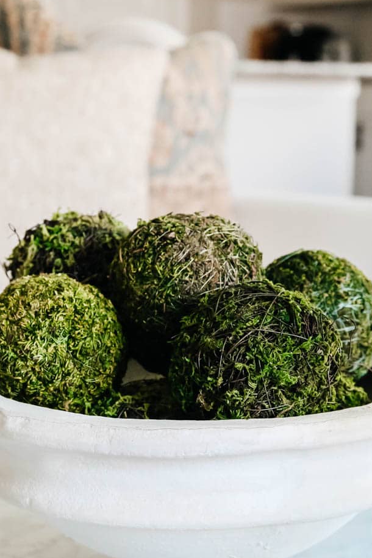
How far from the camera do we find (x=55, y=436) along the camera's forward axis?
53 cm

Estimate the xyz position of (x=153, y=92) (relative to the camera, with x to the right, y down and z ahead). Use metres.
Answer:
(-0.06, -0.34, 1.86)

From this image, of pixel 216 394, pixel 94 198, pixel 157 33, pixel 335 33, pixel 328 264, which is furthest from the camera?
pixel 335 33

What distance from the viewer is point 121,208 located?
1773 millimetres

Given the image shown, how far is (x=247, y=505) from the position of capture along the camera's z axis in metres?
0.54

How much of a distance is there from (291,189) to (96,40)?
0.88 meters

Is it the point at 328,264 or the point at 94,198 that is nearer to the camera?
the point at 328,264

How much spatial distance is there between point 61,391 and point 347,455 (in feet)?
0.54

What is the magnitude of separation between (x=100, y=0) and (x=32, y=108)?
5238mm

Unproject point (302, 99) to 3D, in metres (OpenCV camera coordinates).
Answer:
(0.32, -0.49, 2.77)

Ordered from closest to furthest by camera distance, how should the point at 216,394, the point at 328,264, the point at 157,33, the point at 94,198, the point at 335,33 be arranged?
the point at 216,394, the point at 328,264, the point at 94,198, the point at 157,33, the point at 335,33

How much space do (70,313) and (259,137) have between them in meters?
2.15

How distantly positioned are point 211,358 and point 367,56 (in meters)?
6.24

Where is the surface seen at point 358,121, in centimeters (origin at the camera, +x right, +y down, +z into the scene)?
(104, -95, 608)

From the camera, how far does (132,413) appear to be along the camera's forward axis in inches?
23.4

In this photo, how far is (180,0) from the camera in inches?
263

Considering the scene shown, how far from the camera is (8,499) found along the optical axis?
22.7 inches

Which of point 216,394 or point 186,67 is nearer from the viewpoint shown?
point 216,394

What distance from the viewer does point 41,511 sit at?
0.56m

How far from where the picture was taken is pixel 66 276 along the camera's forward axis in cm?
61

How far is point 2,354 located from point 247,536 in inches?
6.8

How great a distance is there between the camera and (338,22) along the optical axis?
21.9ft

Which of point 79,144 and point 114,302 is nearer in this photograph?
point 114,302
